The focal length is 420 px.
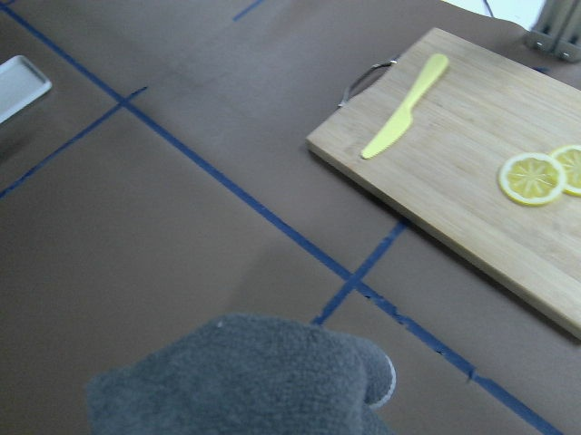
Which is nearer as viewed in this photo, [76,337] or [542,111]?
[76,337]

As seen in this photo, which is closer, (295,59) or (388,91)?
(388,91)

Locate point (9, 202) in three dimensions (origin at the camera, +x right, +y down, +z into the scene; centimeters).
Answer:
(-34.4, -1.7, 51.0)

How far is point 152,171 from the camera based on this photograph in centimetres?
50.2

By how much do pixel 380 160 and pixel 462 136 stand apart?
90 mm

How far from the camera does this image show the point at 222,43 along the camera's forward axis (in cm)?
60.6

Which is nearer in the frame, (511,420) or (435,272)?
(511,420)

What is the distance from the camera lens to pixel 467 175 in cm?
42.0

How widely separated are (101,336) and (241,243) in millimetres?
161

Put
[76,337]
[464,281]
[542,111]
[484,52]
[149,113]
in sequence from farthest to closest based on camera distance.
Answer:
[149,113] → [484,52] → [542,111] → [76,337] → [464,281]

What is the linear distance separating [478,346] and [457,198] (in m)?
0.14

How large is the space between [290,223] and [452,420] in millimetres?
227

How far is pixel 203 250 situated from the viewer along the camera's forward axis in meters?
0.44

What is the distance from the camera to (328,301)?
1.286 ft

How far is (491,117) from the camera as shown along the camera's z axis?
0.45m

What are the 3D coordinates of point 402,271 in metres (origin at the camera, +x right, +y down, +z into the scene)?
(0.105, 0.052, 0.396)

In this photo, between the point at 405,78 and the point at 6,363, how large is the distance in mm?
521

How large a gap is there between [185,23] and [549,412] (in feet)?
2.16

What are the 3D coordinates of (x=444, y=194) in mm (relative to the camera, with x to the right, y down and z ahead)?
(150, -21, 413)

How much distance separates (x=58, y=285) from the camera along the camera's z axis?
1.446 feet

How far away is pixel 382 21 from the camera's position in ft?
1.90

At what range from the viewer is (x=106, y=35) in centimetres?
65.8

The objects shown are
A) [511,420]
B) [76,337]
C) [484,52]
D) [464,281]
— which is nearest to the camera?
[511,420]
